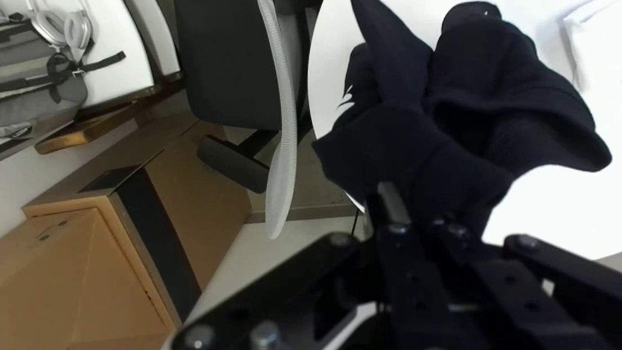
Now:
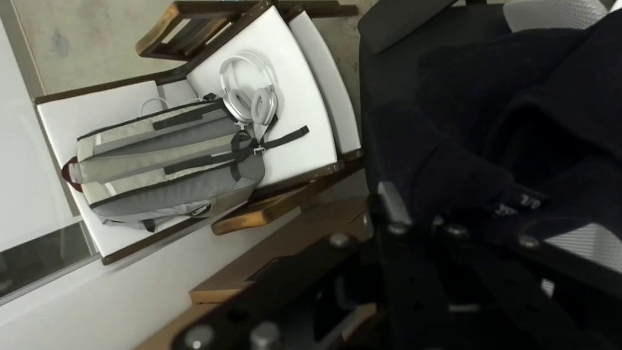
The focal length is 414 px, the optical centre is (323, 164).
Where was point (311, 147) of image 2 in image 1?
[129, 71]
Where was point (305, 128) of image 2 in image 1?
[121, 53]
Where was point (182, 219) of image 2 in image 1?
[2, 141]
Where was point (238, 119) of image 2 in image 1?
[51, 42]
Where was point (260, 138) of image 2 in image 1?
[78, 61]
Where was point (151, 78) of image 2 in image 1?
out of view
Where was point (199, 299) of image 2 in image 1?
[32, 213]
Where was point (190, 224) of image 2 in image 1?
[12, 145]
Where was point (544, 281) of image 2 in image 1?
on the gripper
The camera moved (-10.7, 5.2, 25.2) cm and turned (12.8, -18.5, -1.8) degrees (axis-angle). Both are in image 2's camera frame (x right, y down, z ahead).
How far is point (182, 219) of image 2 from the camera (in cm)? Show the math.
Same point in image 1: (2, 141)
Lens distortion: small
With the camera's turn undone = (2, 141) rotated by (-12.8, 18.5, 1.8) degrees = (176, 224)
Shift in x = 176 - 182 = -6 px, too small to triangulate
Depth ≈ 116.2 cm
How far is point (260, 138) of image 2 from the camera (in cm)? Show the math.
Same point in image 1: (78, 61)
Lens distortion: small
With the camera's turn undone = (78, 61) rotated by (-12.8, 18.5, 1.8) degrees = (240, 158)
Shift in x = 240 - 260 = -20 px
Pixels from centre = 240 - 323 = -83 px
Depth = (focal length × move right - pixels from centre × move ahead) / shift = (414 × (-10.7) - (-83) × 25.2) / (-20) = (-4429.8 - (-2091.6)) / (-20) = -2338.2 / (-20) = 116.9 cm
